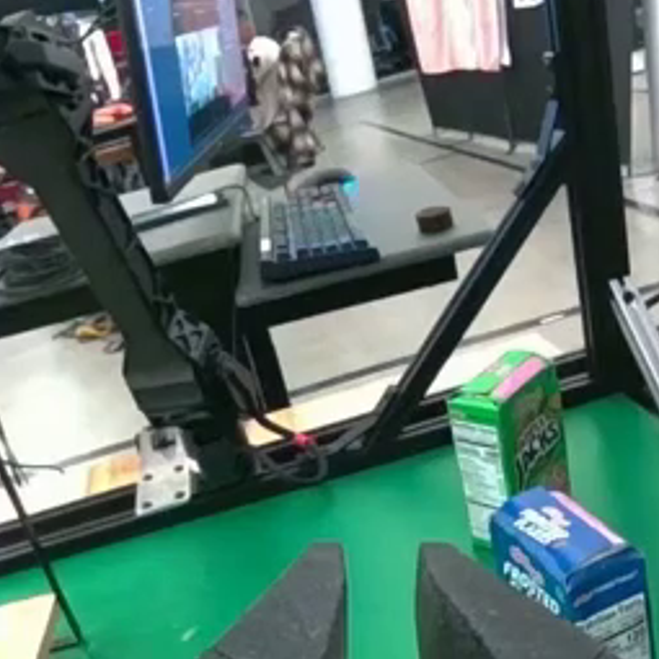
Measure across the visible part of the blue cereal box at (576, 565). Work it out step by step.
Actual size ~ 8.1 cm
Edges: (497, 514), (647, 611)
Size in the image = sqrt((647 - 497)**2 + (611 - 514)**2) = 179 px
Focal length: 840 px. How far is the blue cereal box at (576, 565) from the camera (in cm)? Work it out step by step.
Distance from the camera = focal length * actual size / size in the image = 840 * 8.1 / 179 = 38.0 cm
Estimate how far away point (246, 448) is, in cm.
75.2
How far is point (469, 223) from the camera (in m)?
1.162
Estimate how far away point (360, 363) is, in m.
3.078
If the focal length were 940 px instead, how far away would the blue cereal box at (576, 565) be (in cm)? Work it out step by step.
Distance from the camera = focal length * actual size / size in the image = 940 * 8.1 / 179 = 42.5 cm
